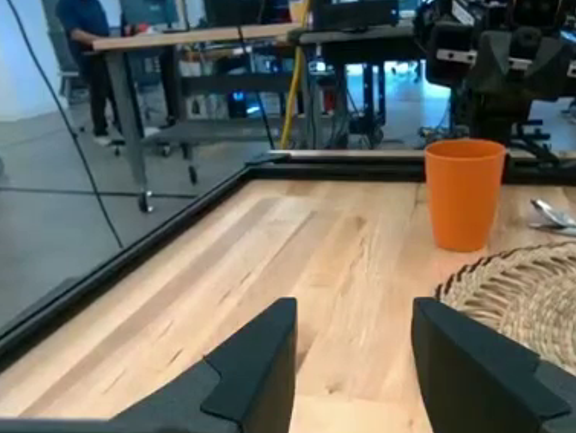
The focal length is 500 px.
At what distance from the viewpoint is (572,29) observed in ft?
1.60

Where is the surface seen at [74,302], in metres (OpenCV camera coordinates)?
(-0.199, 0.080, 0.469)

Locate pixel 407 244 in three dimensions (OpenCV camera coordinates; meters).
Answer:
(0.125, 0.029, 0.512)

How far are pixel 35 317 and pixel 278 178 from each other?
1.383ft

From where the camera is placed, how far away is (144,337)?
1.347 ft

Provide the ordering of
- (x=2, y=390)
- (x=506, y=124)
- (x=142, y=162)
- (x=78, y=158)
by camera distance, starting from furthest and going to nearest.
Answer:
(x=78, y=158) > (x=142, y=162) > (x=506, y=124) > (x=2, y=390)

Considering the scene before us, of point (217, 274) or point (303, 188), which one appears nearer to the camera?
point (217, 274)

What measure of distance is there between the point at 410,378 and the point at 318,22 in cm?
83.1

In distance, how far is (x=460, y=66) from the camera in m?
0.53

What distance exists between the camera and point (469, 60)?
52.6cm

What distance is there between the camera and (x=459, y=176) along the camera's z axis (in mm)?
455

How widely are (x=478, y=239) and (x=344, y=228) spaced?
0.499 feet

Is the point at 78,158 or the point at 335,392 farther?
the point at 78,158

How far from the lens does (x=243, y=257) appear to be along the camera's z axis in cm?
52.6

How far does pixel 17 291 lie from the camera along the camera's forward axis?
2416 mm

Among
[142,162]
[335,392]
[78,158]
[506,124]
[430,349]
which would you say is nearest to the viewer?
[430,349]

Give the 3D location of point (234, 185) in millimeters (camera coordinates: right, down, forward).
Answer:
(-79, -45, 750)

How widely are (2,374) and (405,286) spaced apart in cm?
33.4

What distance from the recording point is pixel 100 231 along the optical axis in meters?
3.00

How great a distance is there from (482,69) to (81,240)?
2809 millimetres

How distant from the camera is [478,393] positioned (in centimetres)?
7.1

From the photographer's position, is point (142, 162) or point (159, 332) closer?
point (159, 332)

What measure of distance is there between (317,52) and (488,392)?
1055 millimetres
